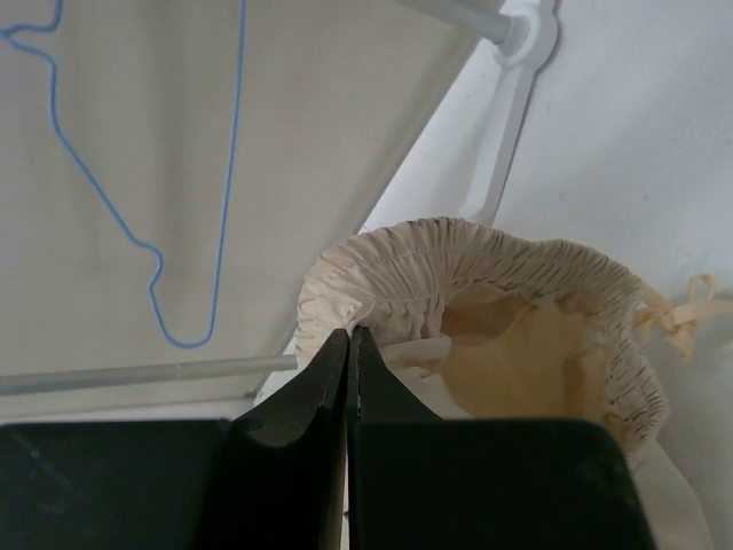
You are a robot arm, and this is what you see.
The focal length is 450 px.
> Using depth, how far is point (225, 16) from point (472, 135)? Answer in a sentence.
The segment joining point (225, 16) and point (472, 135) has a length of 281mm.
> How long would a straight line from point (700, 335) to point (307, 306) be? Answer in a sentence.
Point (700, 335) and point (307, 306) sit about 292mm from each other.
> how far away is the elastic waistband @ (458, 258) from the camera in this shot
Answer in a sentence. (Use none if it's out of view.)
The elastic waistband @ (458, 258) appears at a camera distance of 179mm.
